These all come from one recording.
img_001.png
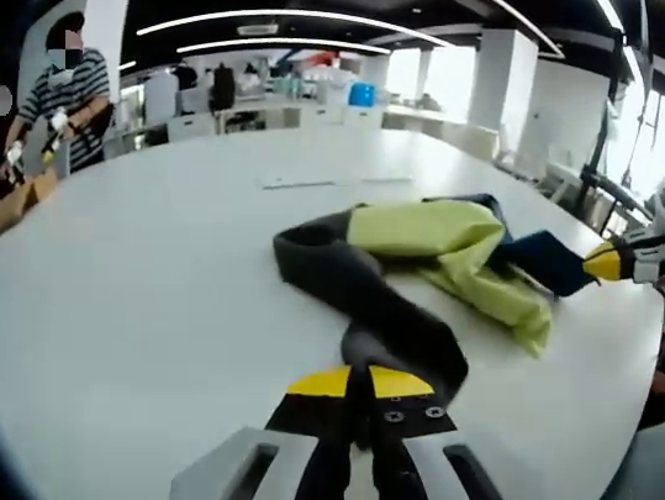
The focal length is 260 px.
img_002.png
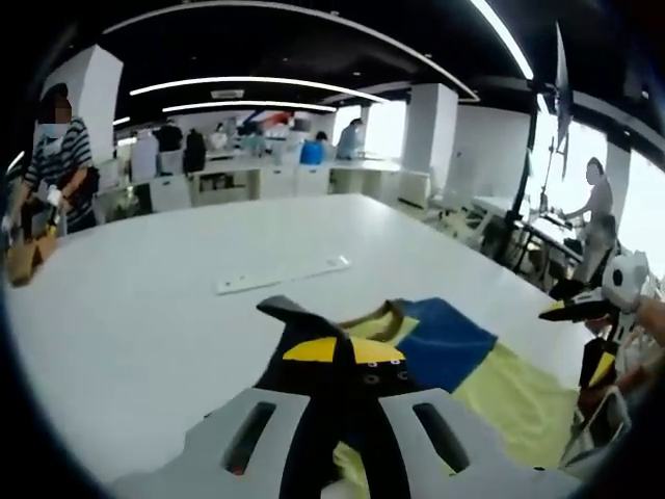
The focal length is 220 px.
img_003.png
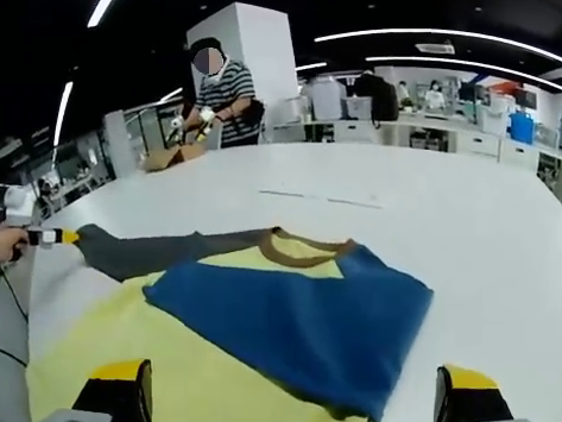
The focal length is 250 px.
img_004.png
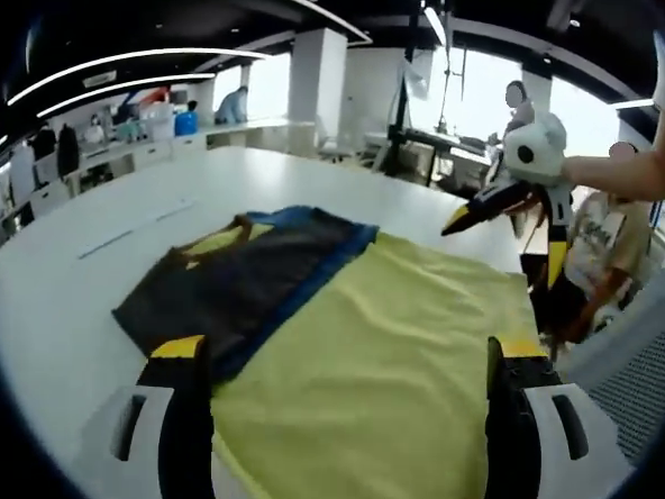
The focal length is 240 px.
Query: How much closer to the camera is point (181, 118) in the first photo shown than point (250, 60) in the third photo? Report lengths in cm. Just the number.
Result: 88.4
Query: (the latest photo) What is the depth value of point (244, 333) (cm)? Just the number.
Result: 18.1
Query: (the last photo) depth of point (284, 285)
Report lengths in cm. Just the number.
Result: 23.8
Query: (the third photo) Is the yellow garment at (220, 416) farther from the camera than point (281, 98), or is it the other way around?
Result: point (281, 98)
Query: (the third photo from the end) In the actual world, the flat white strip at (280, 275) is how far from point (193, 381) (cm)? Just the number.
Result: 27.3
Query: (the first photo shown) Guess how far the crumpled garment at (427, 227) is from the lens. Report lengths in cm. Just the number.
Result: 26.1
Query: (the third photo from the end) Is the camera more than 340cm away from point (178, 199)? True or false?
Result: false
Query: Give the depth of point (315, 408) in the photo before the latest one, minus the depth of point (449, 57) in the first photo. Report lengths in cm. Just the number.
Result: -379.3
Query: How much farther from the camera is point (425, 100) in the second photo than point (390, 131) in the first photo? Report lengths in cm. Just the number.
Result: 220.2
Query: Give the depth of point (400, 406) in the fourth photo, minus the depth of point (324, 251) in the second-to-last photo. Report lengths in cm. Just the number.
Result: -16.8
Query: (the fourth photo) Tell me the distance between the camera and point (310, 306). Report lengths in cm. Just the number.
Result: 22.0
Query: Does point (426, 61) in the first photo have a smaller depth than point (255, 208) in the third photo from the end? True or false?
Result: false
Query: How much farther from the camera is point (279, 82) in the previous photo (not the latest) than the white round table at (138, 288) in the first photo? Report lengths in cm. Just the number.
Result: 285.9
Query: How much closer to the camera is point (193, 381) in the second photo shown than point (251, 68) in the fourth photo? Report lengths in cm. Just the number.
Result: 405.6
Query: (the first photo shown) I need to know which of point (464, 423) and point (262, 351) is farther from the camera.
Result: point (262, 351)
